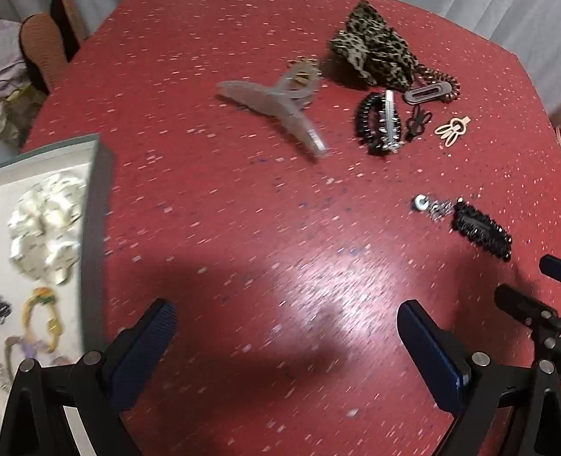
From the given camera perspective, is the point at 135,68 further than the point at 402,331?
Yes

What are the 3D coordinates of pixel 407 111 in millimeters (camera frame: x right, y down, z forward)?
(121, -111, 219)

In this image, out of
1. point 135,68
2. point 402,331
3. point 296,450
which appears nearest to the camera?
point 402,331

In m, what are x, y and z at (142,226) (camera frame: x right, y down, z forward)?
(-0.102, -0.001, 0.180)

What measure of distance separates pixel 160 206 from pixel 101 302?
85mm

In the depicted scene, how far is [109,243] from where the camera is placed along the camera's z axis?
0.176 metres

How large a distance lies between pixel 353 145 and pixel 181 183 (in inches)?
5.42

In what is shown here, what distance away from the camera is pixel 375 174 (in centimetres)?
19.8

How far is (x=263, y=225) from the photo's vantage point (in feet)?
0.604

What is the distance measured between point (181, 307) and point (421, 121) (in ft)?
0.841

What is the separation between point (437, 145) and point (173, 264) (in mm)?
244

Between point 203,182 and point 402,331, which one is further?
point 203,182

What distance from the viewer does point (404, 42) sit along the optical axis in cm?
19.7

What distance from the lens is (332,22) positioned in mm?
255

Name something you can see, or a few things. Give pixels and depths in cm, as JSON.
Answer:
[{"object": "jewelry tray", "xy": [99, 205], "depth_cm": 16.7}, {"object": "leopard scrunchie", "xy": [371, 42], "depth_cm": 19.9}]

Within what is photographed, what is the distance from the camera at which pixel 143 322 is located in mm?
85

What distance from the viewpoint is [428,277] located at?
0.178 meters

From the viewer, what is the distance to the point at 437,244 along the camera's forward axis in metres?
0.186
